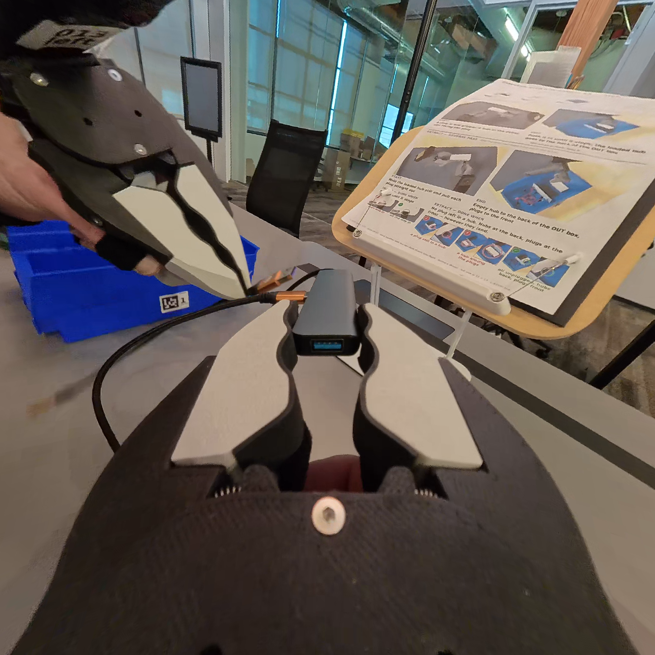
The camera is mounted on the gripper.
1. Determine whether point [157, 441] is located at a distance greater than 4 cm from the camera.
Yes
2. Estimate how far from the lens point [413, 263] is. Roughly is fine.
Roughly 32 cm.
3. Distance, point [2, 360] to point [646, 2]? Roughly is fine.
Around 453 cm, point to point.
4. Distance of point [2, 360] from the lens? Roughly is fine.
About 31 cm from the camera.
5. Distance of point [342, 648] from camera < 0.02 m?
No
